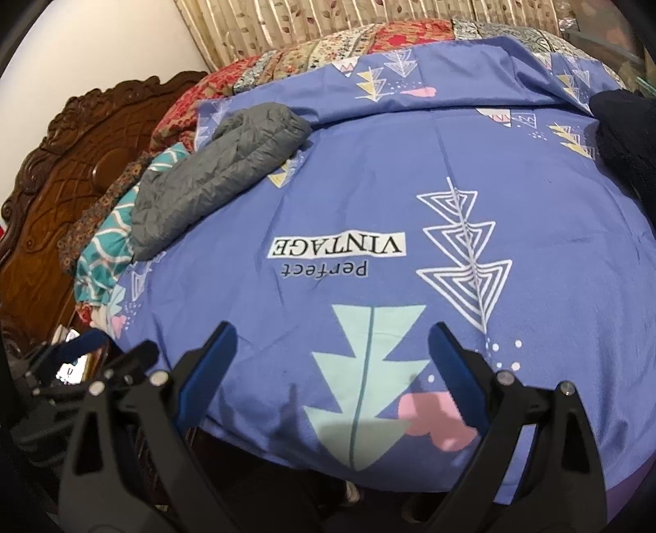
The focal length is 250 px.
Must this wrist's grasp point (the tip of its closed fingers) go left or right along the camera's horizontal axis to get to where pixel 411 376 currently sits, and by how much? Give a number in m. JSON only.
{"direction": "right", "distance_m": 0.063}

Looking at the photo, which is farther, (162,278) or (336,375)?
(162,278)

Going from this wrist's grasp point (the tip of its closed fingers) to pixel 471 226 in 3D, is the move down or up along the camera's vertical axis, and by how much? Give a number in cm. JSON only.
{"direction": "up", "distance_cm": 7.4}

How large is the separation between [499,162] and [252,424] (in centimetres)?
46.0

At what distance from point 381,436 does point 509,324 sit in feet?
0.454

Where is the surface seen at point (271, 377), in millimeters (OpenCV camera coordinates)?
(-55, 107, 210)

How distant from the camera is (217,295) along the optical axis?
30.7 centimetres

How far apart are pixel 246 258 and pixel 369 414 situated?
24.9 centimetres

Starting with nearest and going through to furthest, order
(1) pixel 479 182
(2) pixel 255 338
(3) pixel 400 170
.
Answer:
(2) pixel 255 338, (1) pixel 479 182, (3) pixel 400 170

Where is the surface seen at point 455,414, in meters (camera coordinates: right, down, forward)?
(0.092, 0.113, 0.146)

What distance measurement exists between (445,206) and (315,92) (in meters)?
0.493

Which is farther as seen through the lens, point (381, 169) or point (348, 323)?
point (381, 169)

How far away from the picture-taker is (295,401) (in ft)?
0.629

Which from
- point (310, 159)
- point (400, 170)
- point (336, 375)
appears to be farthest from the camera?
point (310, 159)

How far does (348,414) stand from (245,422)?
107mm

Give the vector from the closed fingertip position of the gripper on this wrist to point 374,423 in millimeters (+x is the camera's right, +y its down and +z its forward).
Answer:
(32, 88, 34)

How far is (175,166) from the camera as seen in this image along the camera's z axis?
1.817ft

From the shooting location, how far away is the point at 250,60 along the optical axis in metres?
0.725

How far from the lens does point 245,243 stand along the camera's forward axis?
357 mm

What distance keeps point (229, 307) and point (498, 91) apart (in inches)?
26.07

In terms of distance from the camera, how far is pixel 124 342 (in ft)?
1.117

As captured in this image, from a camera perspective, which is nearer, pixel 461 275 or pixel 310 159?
pixel 461 275

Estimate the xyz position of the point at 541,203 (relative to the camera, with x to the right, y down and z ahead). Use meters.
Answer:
(0.261, -0.071, 0.228)

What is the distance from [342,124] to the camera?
52.9 cm

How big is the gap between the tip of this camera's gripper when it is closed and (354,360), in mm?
93

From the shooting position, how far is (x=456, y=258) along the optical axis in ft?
0.767

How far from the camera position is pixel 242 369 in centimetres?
22.2
